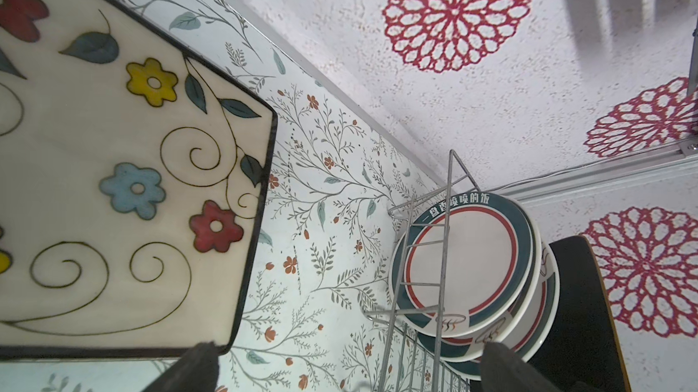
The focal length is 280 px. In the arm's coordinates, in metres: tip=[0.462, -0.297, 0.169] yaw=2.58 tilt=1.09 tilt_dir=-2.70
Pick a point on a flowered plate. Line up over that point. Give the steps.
Flowered plate: at (102, 167)
Going straight down, the gripper lands at: (186, 340)
Error right in the picture: about -0.068 m
Error up in the picture: about 0.099 m
Picture right, in the arm's axes = (cos(yaw), sin(yaw)) = (cos(2.58), sin(2.58)) = (-0.846, 0.533)
Picture up, in the arm's axes = (-sin(yaw), cos(yaw)) = (-0.533, -0.846)
Move = error right * picture right + error up * picture up = -0.068 * (-0.846, 0.533) + 0.099 * (-0.533, -0.846) = (0.005, -0.120) m
New position = tip + move = (0.462, -0.297) + (0.005, -0.120) = (0.467, -0.417) m
Length of the move = sqrt(0.005^2 + (-0.120)^2) = 0.120 m
Already lined up (within 0.02 m)? 0.120 >= 0.02, so no
